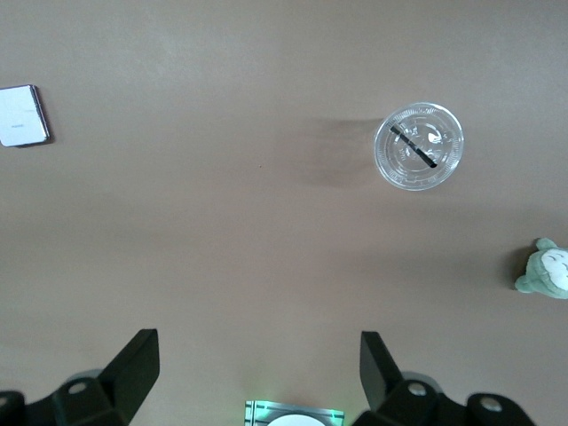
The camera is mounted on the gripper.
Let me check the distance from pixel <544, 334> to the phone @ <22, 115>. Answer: roughly 938 mm
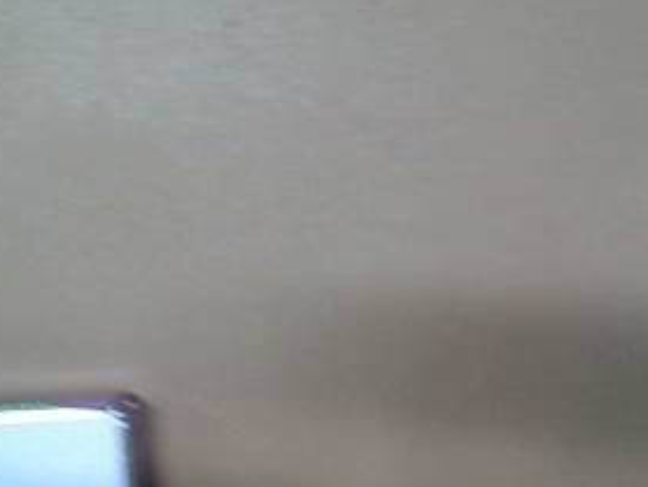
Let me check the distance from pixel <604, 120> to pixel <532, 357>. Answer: roughly 59 mm
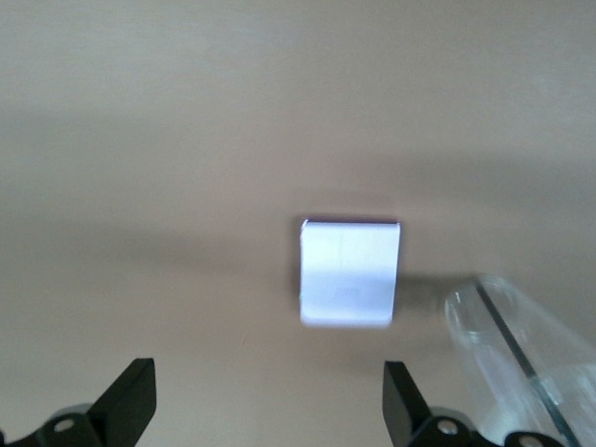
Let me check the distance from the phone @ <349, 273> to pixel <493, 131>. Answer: roughly 149 mm
